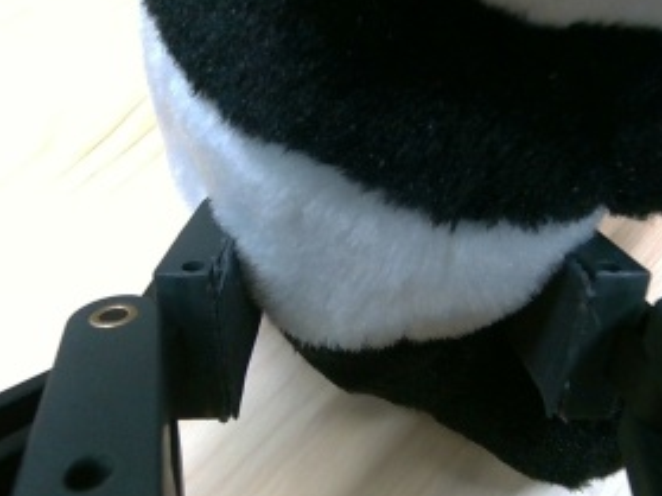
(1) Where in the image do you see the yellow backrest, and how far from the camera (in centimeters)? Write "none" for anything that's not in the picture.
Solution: none
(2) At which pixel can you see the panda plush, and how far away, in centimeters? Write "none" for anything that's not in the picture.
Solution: (x=414, y=141), 7 centimetres
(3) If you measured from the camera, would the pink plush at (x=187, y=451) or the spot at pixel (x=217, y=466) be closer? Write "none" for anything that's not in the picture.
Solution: none
